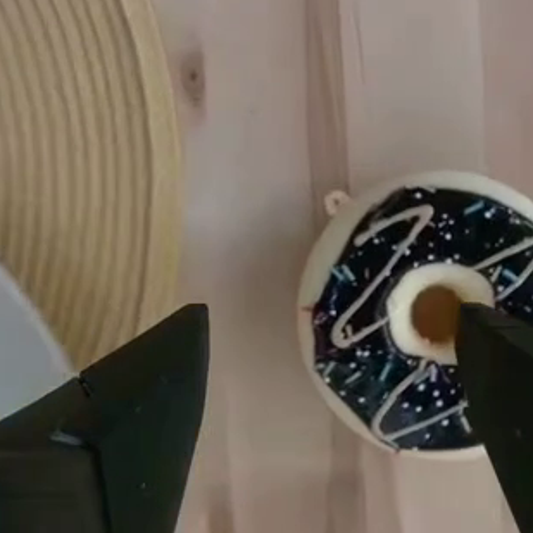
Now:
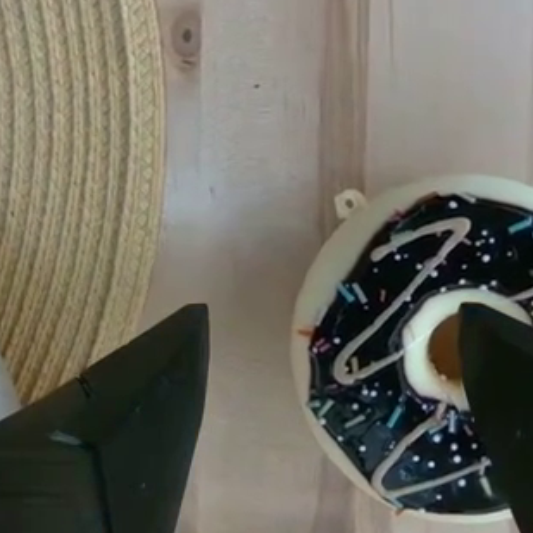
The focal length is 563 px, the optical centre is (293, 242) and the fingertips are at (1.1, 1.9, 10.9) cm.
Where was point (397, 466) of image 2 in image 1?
[391, 413]
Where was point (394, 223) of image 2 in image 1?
[372, 213]
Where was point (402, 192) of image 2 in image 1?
[378, 188]
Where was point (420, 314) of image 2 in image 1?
[399, 286]
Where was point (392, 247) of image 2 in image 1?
[371, 233]
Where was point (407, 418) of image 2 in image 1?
[396, 372]
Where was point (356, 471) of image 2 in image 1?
[357, 420]
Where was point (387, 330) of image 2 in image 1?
[373, 301]
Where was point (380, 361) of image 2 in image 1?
[369, 326]
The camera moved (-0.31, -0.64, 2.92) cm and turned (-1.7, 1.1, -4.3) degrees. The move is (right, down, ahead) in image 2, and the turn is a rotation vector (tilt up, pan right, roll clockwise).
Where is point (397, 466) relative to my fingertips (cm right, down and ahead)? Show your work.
Same point in image 1: (391, 413)
Lens distortion: small
With the camera's turn undone = (391, 413) rotated by (1.7, -1.1, 4.3) degrees = (367, 401)
Shift in y = 401 - 466 = -65 px
Pixels from centre = 401 - 242 = 159 px
Depth = (focal length * move down - pixels from centre * move ahead) / shift = (563 * (-0.64) - 159 * 2.92) / (-65) = (-360.32 - 464.28) / (-65) = -824.6 / (-65) = 12.7 cm
Right of the camera = (x - centre x) * depth / focal length = (397 - 293) * 12.7 / 563 = 2.3 cm
Down from the camera = (y - centre y) * depth / focal length = (466 - 242) * 12.7 / 563 = 5.1 cm
From the fingertips = (right, down, depth) - fingertips = (2.3, 5.1, 12.7) - (1.1, 1.9, 10.9) = (1.2, 3.2, 1.8) cm
Between the fingers? no
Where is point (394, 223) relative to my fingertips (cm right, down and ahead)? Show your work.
Same point in image 1: (372, 213)
Lens distortion: small
With the camera's turn undone = (372, 213) rotated by (1.7, -1.1, 4.3) degrees = (364, 202)
Shift in x = 364 - 394 = -30 px
Pixels from centre = 364 - 293 = 71 px
Depth = (focal length * move right - pixels from centre * move ahead) / shift = (563 * (-0.31) - 71 * 2.92) / (-30) = (-174.53 - 207.32) / (-30) = -381.85 / (-30) = 12.7 cm
Right of the camera = (x - centre x) * depth / focal length = (394 - 293) * 12.7 / 563 = 2.3 cm
Down from the camera = (y - centre y) * depth / focal length = (223 - 242) * 12.7 / 563 = -0.4 cm
From the fingertips = (right, down, depth) - fingertips = (2.3, -0.4, 12.7) - (1.1, 1.9, 10.9) = (1.2, -2.3, 1.8) cm
Between the fingers? no
